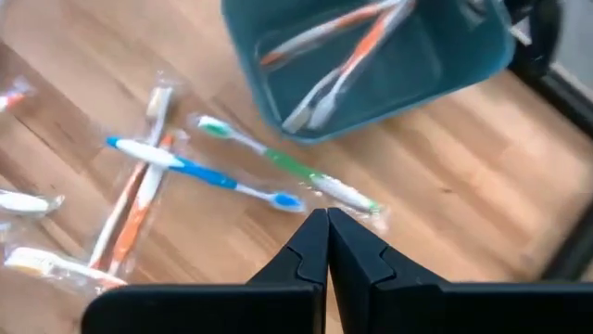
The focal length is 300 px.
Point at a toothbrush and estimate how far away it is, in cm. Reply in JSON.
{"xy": [151, 154], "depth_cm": 26.8}
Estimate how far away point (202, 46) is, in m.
0.293
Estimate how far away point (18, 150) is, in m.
0.268
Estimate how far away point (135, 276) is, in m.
0.265
